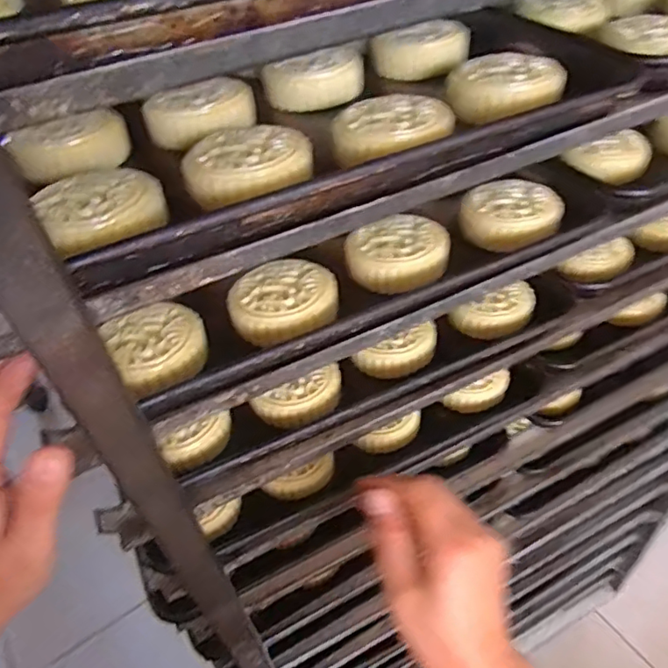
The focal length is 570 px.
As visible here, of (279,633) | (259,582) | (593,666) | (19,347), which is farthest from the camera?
(593,666)

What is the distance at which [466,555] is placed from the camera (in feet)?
1.096

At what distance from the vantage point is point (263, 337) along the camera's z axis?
36.3cm

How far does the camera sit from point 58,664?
54.33 inches

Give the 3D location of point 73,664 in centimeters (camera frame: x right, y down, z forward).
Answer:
(-64.0, 80.9, 138.8)

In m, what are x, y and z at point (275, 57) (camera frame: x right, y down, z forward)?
(-0.023, -0.111, 0.228)

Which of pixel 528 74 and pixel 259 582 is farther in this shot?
pixel 259 582

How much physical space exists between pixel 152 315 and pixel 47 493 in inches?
5.32

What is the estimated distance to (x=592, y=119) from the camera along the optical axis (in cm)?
34.2

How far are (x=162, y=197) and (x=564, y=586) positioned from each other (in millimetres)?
1080

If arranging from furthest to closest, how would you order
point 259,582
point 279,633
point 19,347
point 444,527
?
point 279,633 > point 259,582 > point 444,527 > point 19,347

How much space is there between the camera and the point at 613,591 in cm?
122.4

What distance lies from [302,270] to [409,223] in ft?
0.297

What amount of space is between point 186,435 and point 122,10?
0.948ft

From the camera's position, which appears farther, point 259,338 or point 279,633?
point 279,633

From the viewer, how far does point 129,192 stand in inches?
11.65

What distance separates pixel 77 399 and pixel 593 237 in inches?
14.11

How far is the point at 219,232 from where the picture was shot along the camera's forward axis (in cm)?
28.4

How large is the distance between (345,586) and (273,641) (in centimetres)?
9.3

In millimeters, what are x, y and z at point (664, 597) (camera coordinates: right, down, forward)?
(807, 644, 1384)

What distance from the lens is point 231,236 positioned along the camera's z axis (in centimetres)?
28.9

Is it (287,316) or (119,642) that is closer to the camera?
(287,316)

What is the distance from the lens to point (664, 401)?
0.724 m
